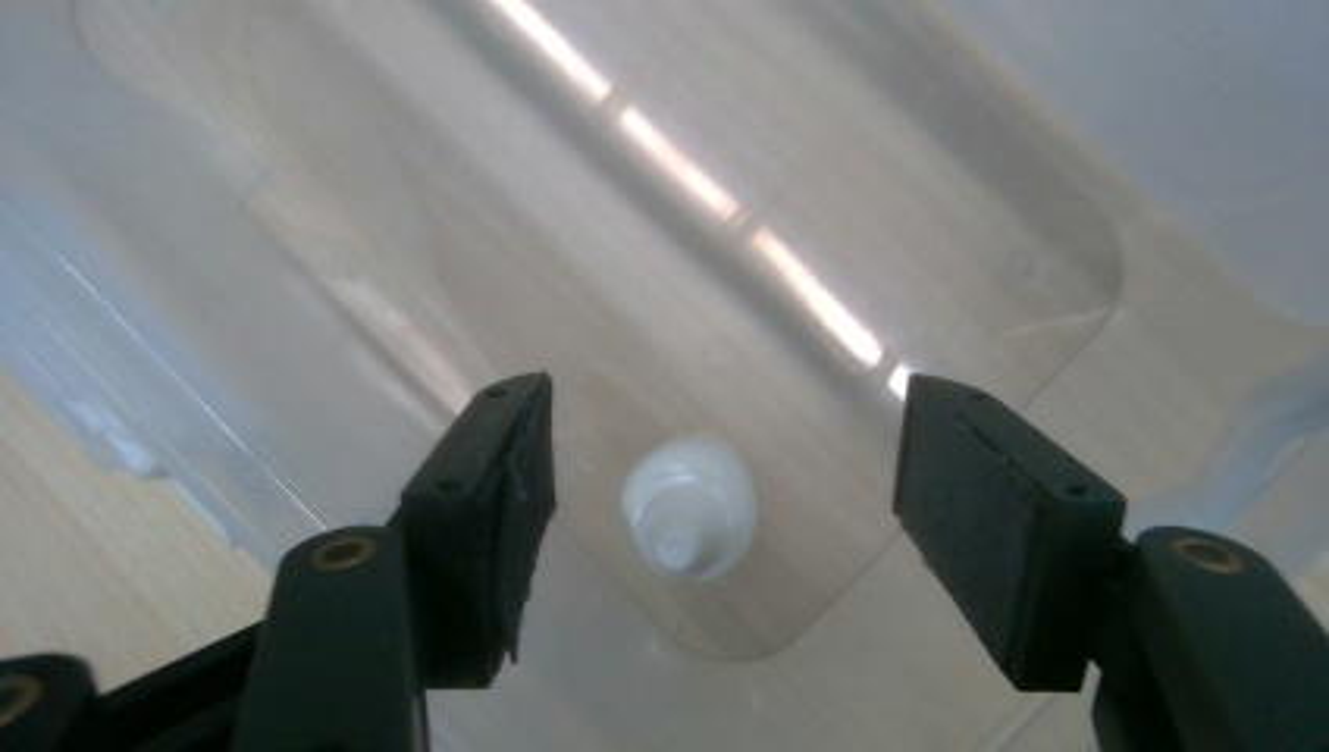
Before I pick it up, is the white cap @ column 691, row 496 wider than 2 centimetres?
yep
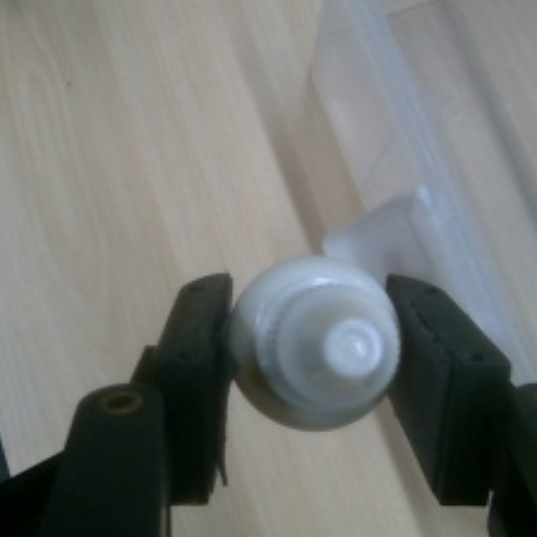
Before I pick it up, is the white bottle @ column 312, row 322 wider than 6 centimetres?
nope
